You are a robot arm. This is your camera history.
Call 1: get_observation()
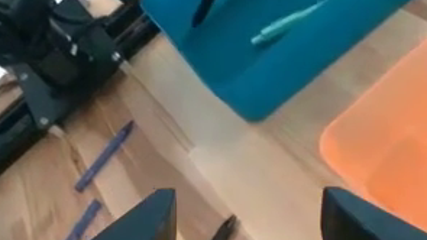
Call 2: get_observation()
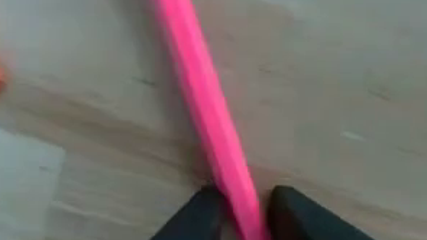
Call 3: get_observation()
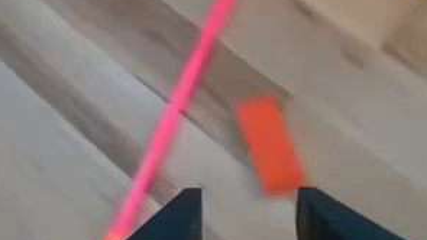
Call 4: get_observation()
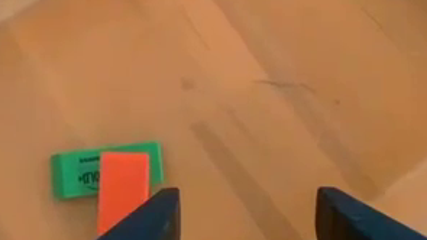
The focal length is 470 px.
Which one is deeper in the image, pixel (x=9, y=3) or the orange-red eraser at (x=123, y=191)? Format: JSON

{"estimate": "pixel (x=9, y=3)"}

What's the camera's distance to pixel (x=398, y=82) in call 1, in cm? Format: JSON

{"estimate_cm": 31.7}

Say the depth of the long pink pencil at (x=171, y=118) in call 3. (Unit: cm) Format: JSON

{"estimate_cm": 25.5}

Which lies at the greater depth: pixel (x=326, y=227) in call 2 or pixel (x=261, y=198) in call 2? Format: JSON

{"estimate": "pixel (x=261, y=198) in call 2"}

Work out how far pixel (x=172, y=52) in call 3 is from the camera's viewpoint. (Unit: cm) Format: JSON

{"estimate_cm": 26.4}

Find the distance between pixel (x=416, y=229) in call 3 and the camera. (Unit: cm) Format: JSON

{"estimate_cm": 21.8}

